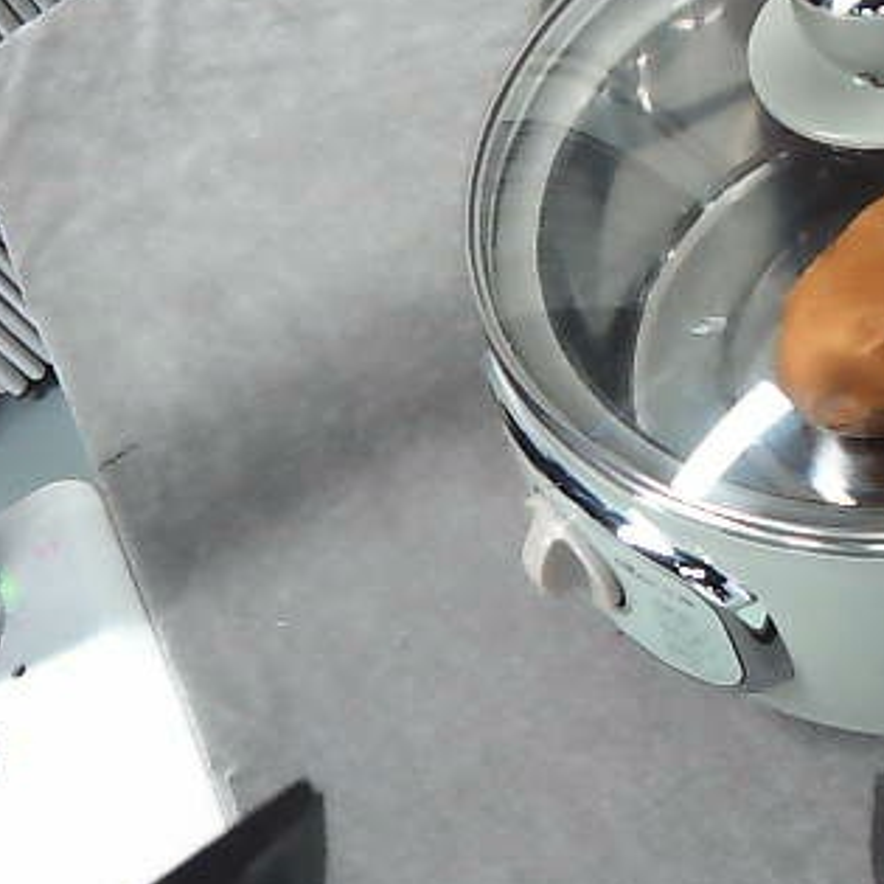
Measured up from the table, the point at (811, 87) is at 17 cm.
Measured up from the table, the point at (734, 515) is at 13 cm.
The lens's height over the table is 38 cm.
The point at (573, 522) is 11 cm above the table.
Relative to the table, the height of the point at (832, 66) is 17 cm.
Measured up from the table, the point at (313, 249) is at 0 cm.
